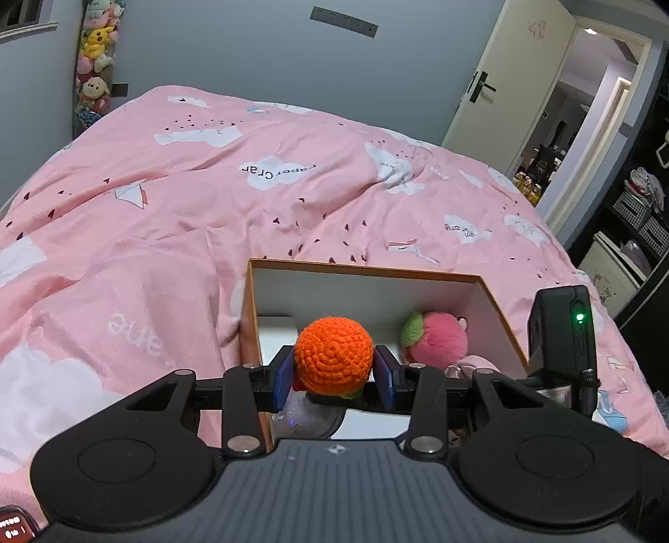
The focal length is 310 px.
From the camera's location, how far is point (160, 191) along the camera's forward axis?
1.268 ft

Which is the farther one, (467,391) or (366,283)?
(366,283)

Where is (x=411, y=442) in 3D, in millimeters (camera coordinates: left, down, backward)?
(-17, 36, -62)

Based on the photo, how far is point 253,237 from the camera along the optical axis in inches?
16.18

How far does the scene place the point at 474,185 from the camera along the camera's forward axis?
44.13 inches

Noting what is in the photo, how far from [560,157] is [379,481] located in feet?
16.76

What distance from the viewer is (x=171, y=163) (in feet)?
1.65

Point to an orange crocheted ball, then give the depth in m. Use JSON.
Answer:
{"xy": [333, 361], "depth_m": 0.124}

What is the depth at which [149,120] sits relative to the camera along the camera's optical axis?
64.7 centimetres

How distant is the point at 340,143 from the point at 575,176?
123.12 inches

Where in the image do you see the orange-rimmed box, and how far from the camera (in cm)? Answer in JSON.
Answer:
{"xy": [368, 272], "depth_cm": 33.4}

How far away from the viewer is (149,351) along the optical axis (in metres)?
0.20

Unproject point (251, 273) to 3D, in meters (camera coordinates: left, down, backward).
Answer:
(0.076, -0.005, -0.275)

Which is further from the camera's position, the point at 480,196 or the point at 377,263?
the point at 480,196

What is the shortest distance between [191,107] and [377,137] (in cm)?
61.6

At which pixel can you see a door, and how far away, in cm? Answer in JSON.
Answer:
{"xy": [497, 79], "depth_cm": 170.3}

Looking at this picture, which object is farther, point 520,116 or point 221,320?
point 520,116

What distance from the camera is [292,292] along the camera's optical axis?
1.093ft

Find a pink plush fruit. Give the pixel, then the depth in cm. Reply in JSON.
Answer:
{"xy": [435, 344], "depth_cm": 37.4}

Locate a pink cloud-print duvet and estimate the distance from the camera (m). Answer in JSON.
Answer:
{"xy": [208, 200], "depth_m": 0.424}

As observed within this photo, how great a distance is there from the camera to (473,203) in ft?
3.11

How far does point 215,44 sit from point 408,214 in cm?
169.7
